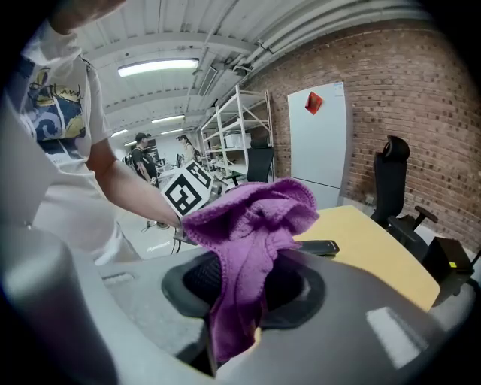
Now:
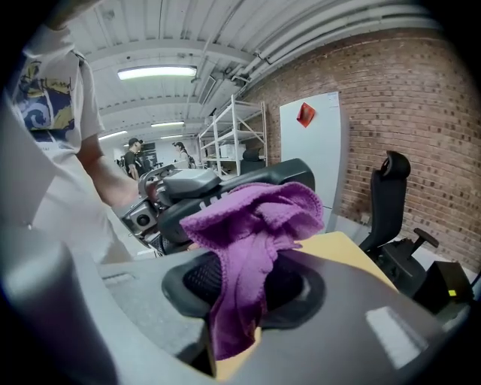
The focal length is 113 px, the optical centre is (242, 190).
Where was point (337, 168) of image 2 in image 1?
[344, 151]
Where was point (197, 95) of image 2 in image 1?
[197, 87]
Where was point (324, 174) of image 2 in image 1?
[331, 158]
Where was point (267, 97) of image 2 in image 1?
[270, 85]
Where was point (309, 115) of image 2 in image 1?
[316, 103]
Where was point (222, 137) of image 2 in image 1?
[227, 128]
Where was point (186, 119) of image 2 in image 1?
[186, 112]
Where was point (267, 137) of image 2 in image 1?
[273, 125]
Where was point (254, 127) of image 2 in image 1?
[259, 115]
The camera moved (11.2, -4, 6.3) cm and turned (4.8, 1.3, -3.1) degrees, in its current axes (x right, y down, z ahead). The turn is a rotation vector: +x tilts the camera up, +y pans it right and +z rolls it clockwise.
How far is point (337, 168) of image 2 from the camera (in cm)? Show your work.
In image 1: (344, 151)
Lens distortion: too large to triangulate
Depth ≈ 62.3 cm
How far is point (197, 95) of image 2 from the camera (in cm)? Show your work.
In image 1: (197, 87)
Lens distortion: too large to triangulate
Depth ≈ 246.9 cm
